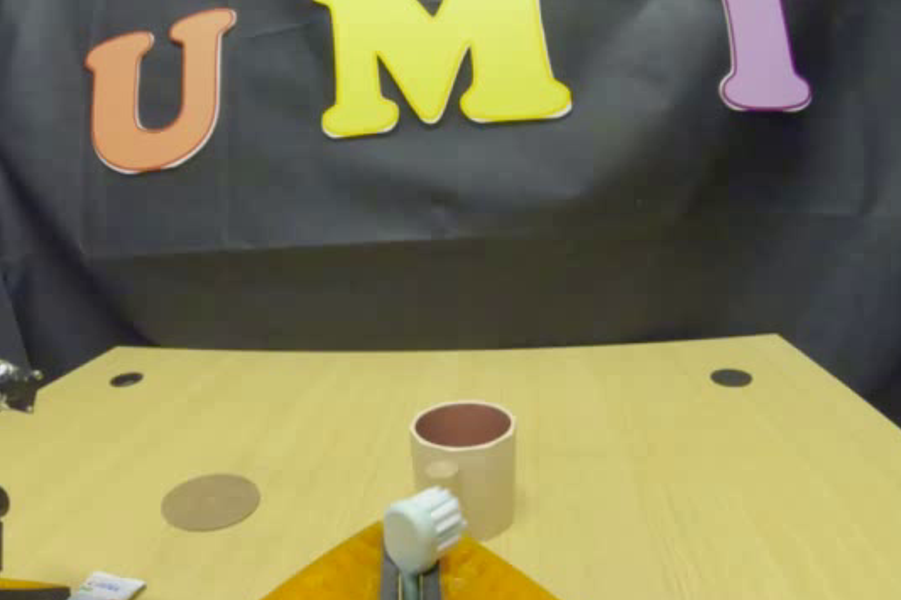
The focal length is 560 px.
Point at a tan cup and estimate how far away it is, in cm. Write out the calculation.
Pixel: (460, 430)
Endpoints: (415, 470), (514, 470)
Size in pixels = 514 − 415 = 99 px
Real size ≈ 7.0 cm
Distance from the camera = focal length × real size / size in pixels = 560 × 7.0 / 99 = 39.6 cm
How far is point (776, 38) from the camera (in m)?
0.543
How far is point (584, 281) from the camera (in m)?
0.718
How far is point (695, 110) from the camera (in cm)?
61.1
